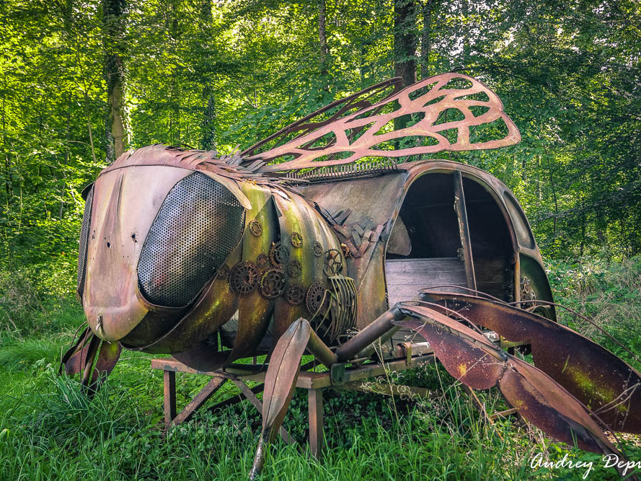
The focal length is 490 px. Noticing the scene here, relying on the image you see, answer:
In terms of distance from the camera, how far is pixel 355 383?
348 centimetres

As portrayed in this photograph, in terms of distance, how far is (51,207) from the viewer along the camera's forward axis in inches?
456

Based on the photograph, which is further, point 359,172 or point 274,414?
point 359,172

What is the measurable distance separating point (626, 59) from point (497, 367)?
10379 millimetres

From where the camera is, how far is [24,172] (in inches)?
413

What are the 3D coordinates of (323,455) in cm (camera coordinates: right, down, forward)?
(2, 129, 295)

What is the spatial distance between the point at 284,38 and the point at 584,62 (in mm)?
7241

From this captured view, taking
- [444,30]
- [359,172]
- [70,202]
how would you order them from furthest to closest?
[70,202], [444,30], [359,172]

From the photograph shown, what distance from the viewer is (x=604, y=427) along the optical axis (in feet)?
8.57

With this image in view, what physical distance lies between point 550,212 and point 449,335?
437 inches

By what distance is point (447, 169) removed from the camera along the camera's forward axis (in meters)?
4.51

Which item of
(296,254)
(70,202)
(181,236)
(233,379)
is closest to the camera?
(181,236)

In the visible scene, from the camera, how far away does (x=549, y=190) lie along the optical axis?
2262 cm

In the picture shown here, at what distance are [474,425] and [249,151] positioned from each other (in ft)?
7.77

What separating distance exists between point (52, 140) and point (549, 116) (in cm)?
1004

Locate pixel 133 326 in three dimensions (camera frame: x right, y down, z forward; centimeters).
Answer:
(-94, 43, 247)

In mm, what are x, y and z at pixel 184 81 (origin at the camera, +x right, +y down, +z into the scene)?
(-3264, -3818, 11761)

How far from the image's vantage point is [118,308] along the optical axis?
2493mm

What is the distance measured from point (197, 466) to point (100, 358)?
1.42 metres

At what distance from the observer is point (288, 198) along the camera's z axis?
311 cm

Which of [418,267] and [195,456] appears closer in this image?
[195,456]

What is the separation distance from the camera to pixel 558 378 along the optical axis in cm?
283

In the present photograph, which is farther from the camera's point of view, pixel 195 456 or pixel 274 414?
pixel 195 456
